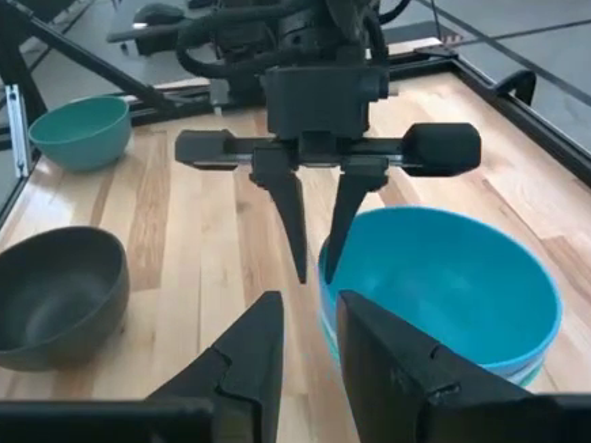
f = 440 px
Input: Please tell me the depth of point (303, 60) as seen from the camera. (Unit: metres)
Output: 0.272m, roughly.
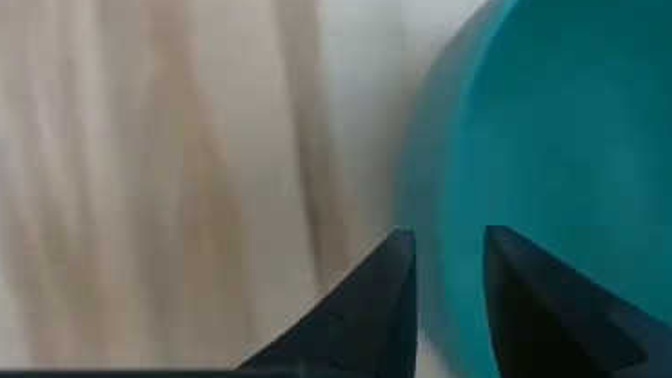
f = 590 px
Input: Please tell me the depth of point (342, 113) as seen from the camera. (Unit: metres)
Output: 0.187m, roughly.
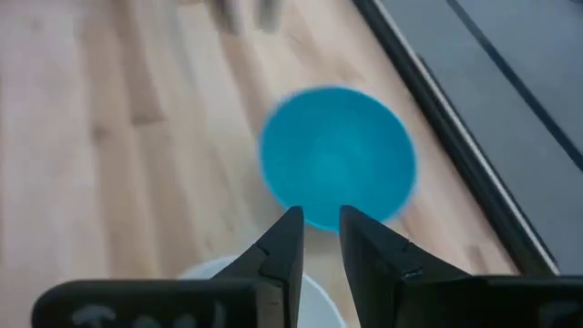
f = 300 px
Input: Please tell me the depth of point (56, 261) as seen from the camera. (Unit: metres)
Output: 0.277m, roughly.
